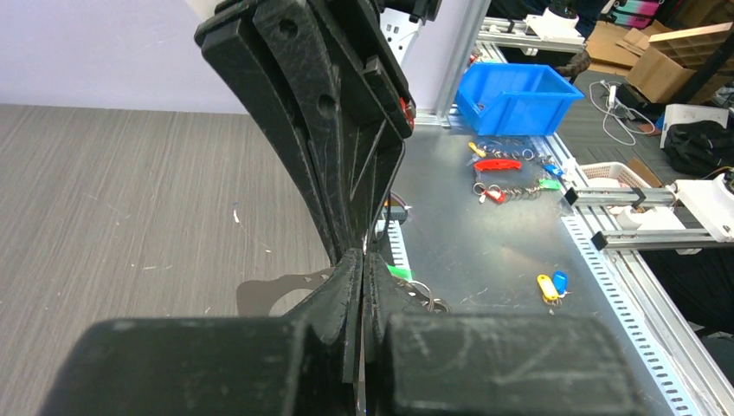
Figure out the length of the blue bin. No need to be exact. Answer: around 0.27 m
